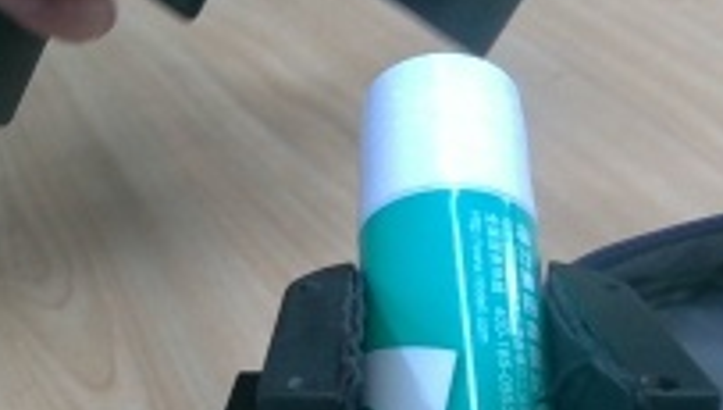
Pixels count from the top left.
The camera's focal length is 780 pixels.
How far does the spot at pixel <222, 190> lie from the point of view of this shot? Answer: roughly 10.7 in
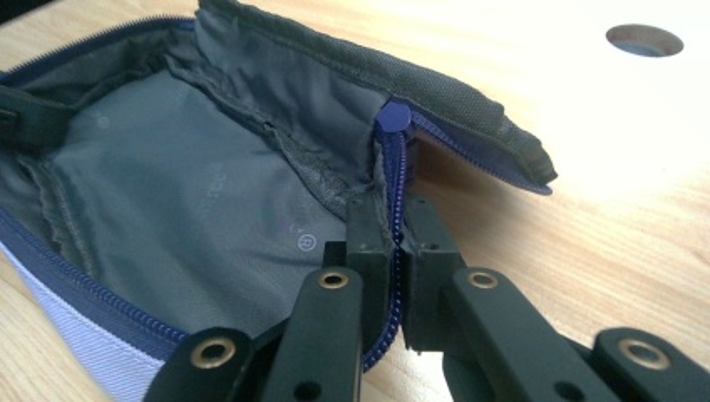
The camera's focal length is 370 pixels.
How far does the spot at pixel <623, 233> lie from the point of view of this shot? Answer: roughly 6.8 in
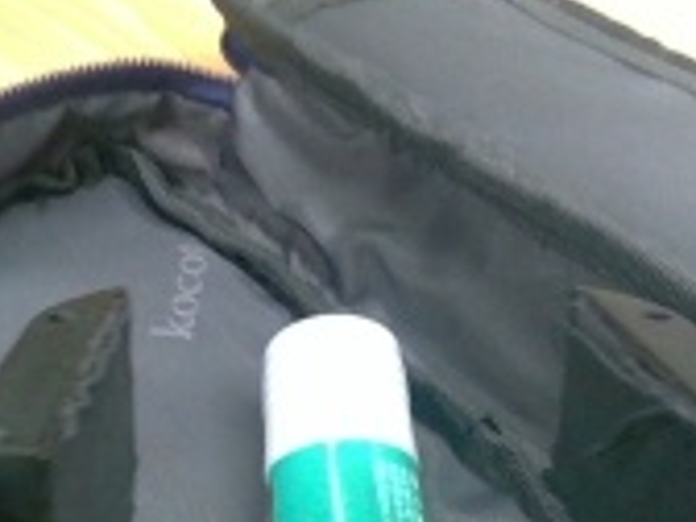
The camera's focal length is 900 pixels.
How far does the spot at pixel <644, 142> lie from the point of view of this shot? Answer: roughly 7.5 in
